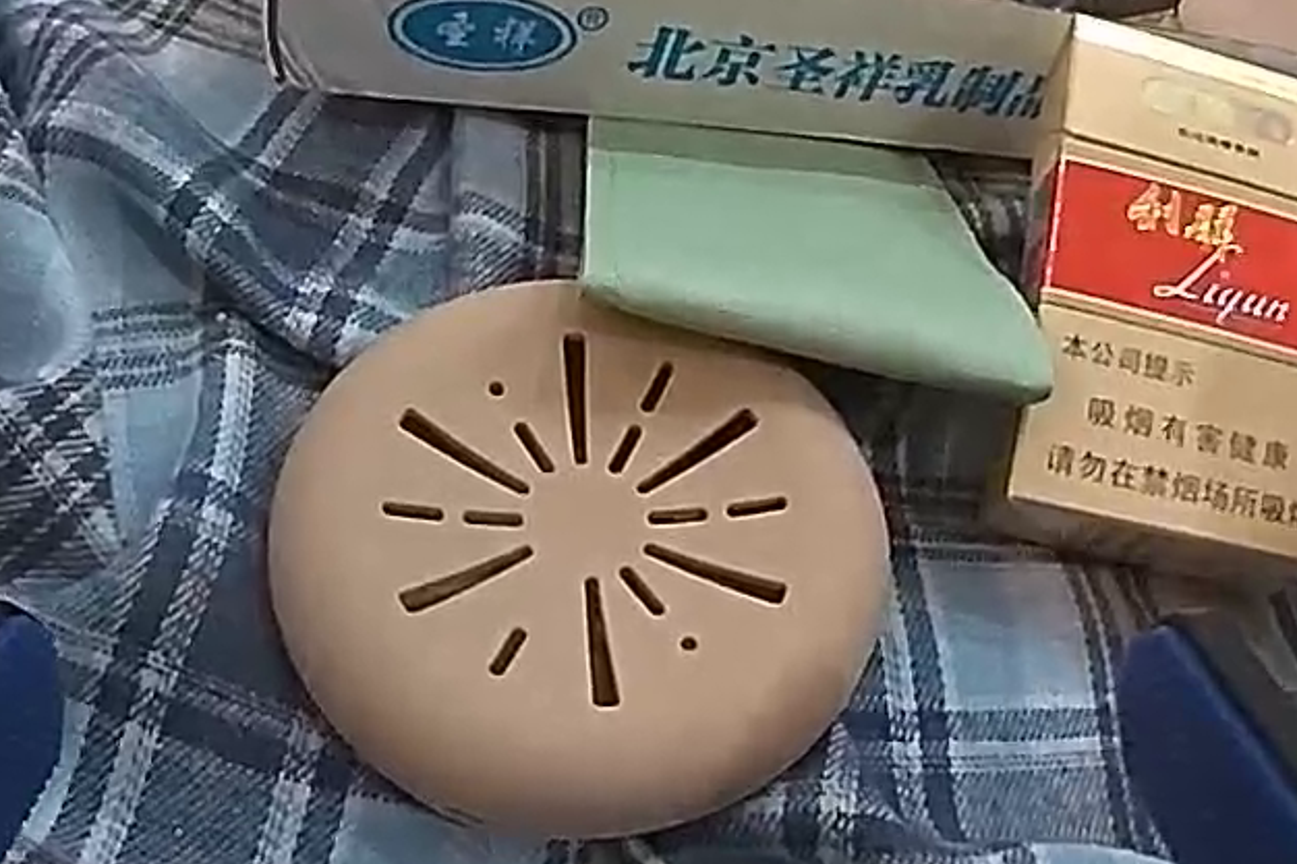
A grasp on the round beige slotted disc located at (568, 552) requires a jaw opening of about 7.8 centimetres.
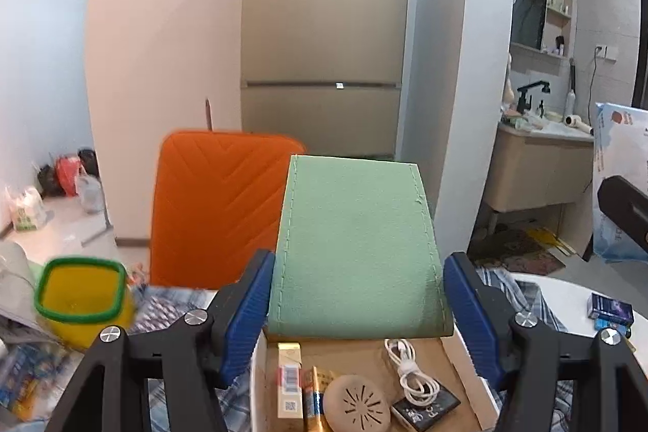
A grasp on the pale green padded block located at (358, 270) requires a jaw opening of about 6.4 centimetres.
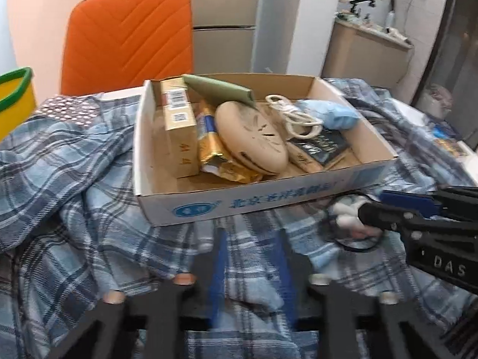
A grasp on the box located at (180, 122) requires a jaw opening of about 2.4 centimetres.
